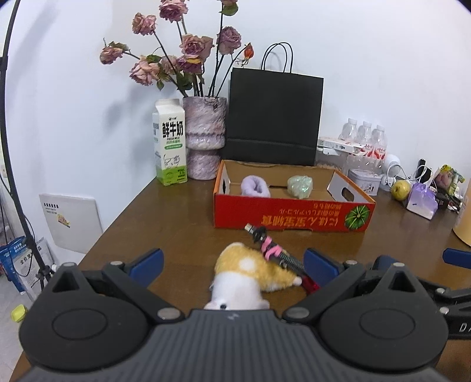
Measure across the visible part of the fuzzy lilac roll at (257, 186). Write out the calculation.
Actual span ≈ 5.7 cm
Opposite edges: (240, 186), (268, 186)
Apparent span = 268 - 240 = 28 px
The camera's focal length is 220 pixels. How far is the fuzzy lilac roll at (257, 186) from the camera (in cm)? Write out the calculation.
Depth = focal length × actual span / apparent span = 220 × 5.7 / 28 = 44.8 cm
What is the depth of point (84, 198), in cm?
80.9
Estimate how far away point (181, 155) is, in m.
0.58
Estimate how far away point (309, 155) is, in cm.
58.7
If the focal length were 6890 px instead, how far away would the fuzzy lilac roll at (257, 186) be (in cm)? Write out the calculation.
Depth = focal length × actual span / apparent span = 6890 × 5.7 / 28 = 1402.6 cm
